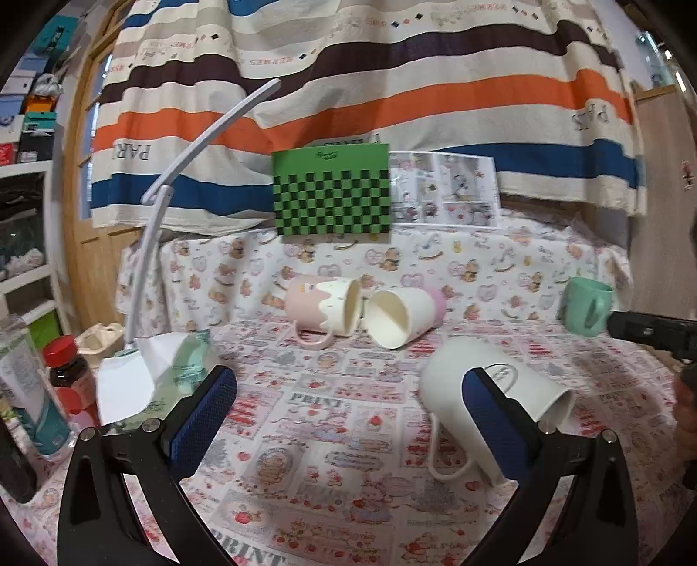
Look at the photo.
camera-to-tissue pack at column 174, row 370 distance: 18.8 centimeters
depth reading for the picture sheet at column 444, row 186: 46.0 centimeters
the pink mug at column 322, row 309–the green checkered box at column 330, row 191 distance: 16.5 centimeters
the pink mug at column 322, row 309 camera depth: 34.7 centimeters
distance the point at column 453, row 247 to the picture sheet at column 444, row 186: 15.3 centimeters
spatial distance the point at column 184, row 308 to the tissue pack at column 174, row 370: 33.5 centimeters
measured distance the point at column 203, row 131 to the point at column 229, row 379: 46.6 centimeters
